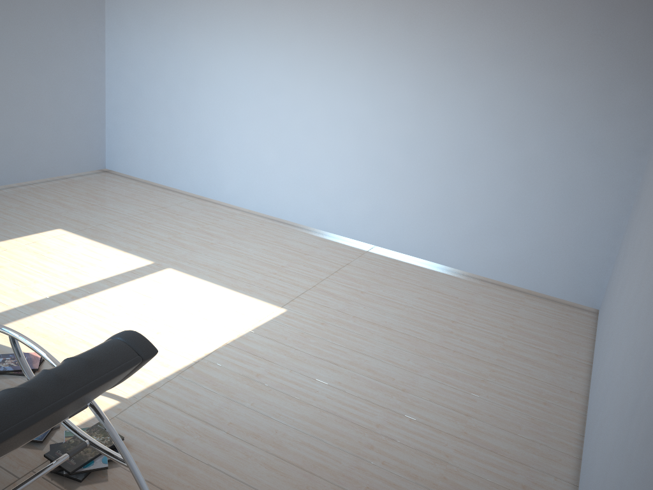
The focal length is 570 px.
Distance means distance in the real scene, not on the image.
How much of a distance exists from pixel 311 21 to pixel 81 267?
10.9 feet

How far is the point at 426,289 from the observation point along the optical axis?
5.30 m

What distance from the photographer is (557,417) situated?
11.8 feet

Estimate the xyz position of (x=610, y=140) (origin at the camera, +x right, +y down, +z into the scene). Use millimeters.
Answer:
(2450, -899, 4877)

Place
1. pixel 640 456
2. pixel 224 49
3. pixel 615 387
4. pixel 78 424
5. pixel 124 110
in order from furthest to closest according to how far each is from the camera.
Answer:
pixel 124 110
pixel 224 49
pixel 78 424
pixel 615 387
pixel 640 456

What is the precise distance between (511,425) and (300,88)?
409 cm

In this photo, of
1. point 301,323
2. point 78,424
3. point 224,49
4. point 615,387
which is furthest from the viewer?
point 224,49

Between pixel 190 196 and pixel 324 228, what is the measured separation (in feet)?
6.20

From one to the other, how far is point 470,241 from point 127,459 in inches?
162

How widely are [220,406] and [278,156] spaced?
3704 millimetres

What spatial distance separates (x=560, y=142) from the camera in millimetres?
5062

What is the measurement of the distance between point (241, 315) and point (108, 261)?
1.46m

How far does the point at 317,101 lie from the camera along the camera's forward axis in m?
6.04

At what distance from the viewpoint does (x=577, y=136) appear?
4987mm

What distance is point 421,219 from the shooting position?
5.83 metres

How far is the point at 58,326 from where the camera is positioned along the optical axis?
385 cm

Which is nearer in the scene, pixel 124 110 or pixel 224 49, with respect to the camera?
pixel 224 49

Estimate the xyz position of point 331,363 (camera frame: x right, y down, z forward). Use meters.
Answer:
(0.04, 0.81, 3.86)

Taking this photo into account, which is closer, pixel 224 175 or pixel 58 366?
pixel 58 366

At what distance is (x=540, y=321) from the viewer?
4940 mm

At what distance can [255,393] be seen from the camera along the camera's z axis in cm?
343

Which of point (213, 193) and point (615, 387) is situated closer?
point (615, 387)

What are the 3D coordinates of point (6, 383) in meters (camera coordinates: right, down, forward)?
(-1.81, 0.79, 3.21)
